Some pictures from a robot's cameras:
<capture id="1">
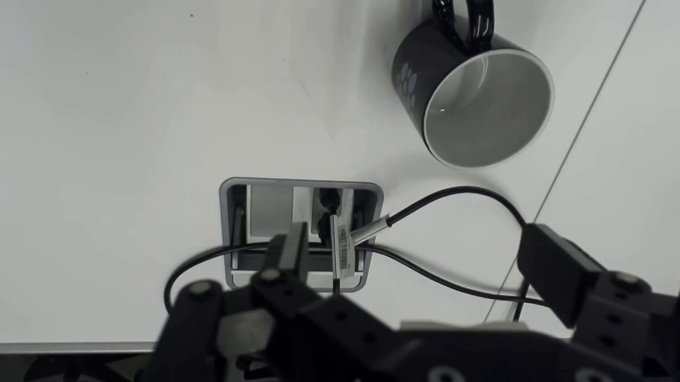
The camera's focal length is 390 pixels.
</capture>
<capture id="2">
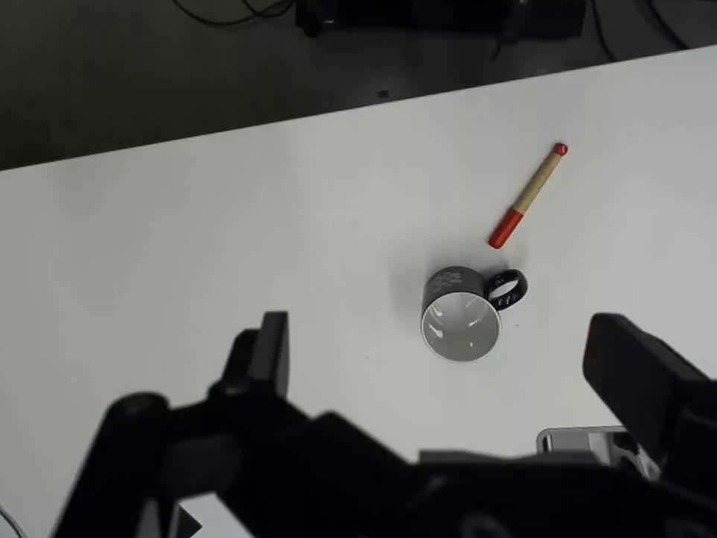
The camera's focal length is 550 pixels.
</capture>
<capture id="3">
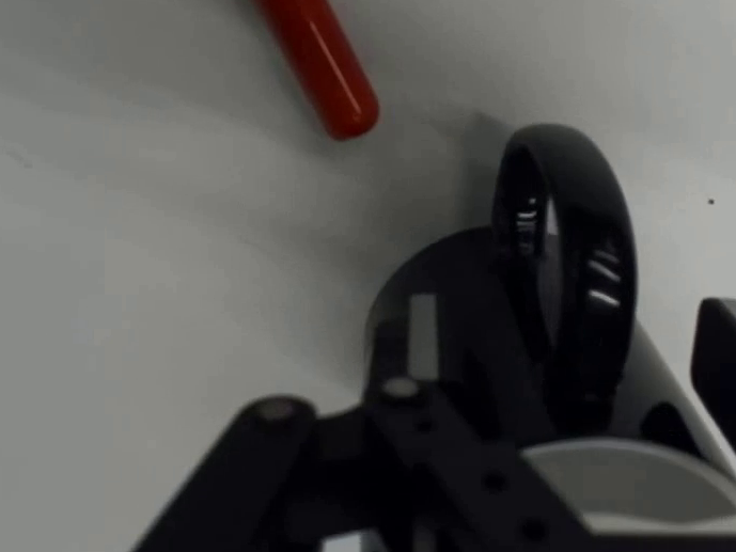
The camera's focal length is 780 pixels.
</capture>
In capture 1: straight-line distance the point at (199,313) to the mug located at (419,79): 209 mm
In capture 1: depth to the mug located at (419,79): 256 mm
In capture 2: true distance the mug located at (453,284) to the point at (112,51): 1344 mm
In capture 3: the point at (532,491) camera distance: 94 mm
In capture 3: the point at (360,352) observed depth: 273 mm
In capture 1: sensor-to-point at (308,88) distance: 323 mm
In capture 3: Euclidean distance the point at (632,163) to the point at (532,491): 170 mm
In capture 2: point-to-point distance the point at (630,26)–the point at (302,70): 799 mm
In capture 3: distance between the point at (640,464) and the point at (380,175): 126 mm
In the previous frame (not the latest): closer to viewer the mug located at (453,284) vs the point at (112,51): the mug located at (453,284)
